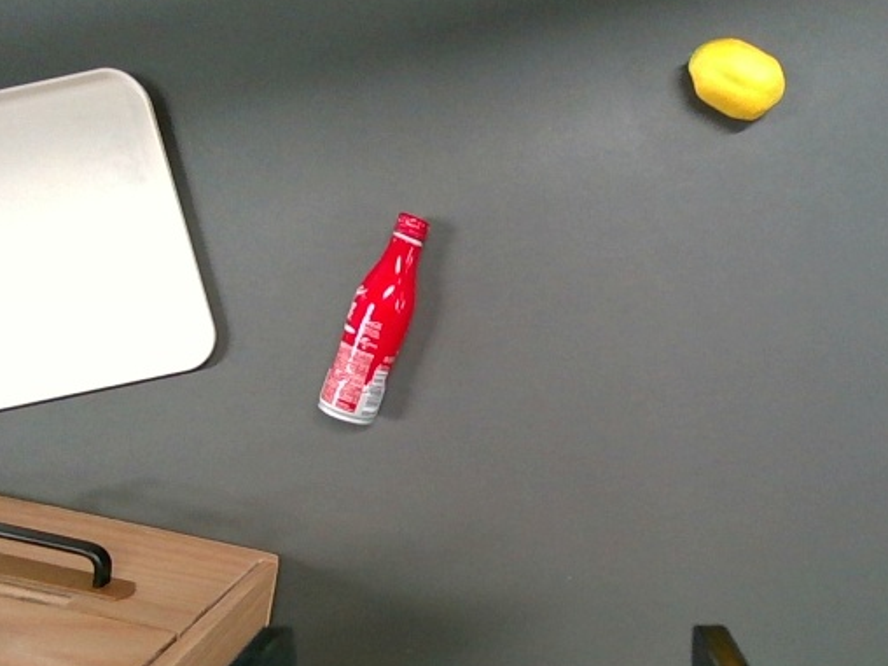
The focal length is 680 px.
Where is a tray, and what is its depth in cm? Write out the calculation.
Position in the image: (67, 231)
Opposite edges: (31, 85), (95, 391)
Size in the image = sqrt((95 - 31)**2 + (391 - 85)**2) = 313 px
Actual size ~ 27.3 cm
Depth = focal length * actual size / size in the image = 680 * 27.3 / 313 = 59.3 cm
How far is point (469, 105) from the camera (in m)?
0.598
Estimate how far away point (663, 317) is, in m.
0.630
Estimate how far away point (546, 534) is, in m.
0.661
